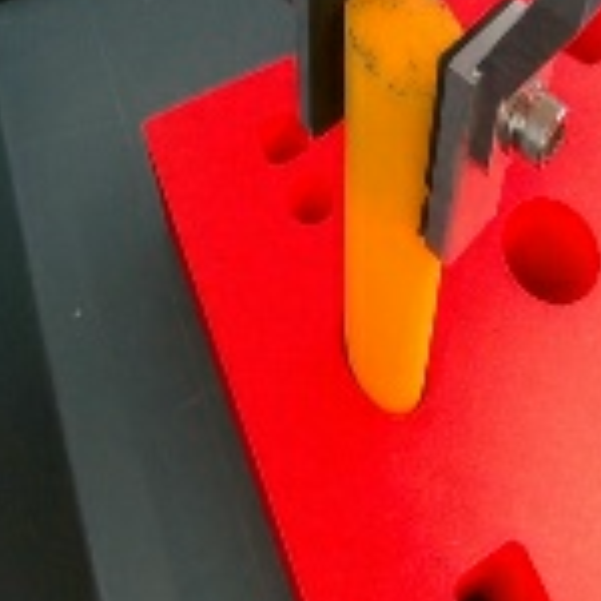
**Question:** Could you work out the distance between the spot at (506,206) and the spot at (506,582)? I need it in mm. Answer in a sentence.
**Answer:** The direct distance between the spot at (506,206) and the spot at (506,582) works out to 99 millimeters.

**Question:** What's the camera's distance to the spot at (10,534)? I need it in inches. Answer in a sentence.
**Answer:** The estimated depth of the spot at (10,534) from the camera is 7.8 inches.

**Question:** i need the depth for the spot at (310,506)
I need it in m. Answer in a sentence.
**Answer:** The range from the camera to the spot at (310,506) is 0.185 meters.

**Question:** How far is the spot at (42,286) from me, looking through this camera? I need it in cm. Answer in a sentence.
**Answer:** In camera coordinates, the spot at (42,286) has a depth of 27.7 centimeters.

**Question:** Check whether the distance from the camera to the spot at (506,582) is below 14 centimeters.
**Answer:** no

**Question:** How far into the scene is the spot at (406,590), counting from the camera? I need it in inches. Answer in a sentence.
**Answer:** Relative to the camera, the spot at (406,590) sits at a depth of 6.9 inches.

